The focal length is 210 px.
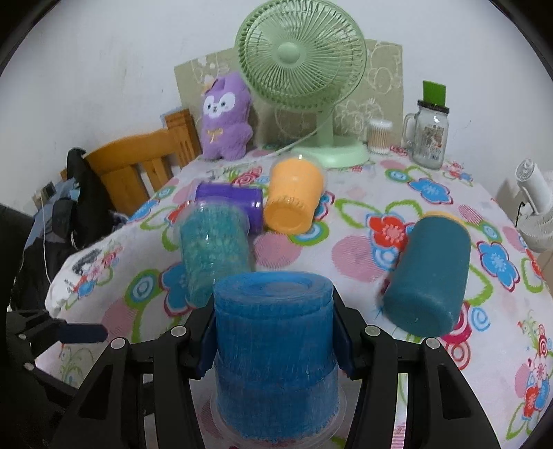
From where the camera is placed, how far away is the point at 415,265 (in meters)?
0.128

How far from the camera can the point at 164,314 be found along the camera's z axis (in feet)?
0.589

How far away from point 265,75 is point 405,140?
36.3cm

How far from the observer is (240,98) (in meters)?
0.405

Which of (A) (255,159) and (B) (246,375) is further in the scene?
(A) (255,159)

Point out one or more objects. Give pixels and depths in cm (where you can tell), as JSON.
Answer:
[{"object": "bright blue felt-lined clear cup", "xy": [275, 349]}, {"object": "glass jar mug", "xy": [429, 138]}, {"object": "flowered tablecloth", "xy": [363, 225], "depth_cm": 24.1}, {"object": "dark teal cup", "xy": [429, 273], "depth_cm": 11.6}, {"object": "wooden chair", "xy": [126, 187], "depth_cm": 68.7}, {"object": "green desk fan", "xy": [304, 83], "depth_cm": 25.4}]

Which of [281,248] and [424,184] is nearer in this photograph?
[281,248]

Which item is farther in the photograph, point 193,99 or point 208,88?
point 193,99

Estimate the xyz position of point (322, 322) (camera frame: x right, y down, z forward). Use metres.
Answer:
(0.019, 0.034, 0.078)

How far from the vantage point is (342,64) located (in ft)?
0.701

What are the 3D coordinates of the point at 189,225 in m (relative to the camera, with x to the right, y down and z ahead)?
(-0.074, -0.009, 0.174)

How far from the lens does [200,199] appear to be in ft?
0.681

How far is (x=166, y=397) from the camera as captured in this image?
0.043 m

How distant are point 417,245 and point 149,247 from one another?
0.314 metres

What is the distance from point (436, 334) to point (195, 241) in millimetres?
199

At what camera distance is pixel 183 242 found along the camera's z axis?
0.563ft

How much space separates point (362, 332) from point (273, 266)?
141 mm

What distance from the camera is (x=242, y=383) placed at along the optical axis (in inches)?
2.79
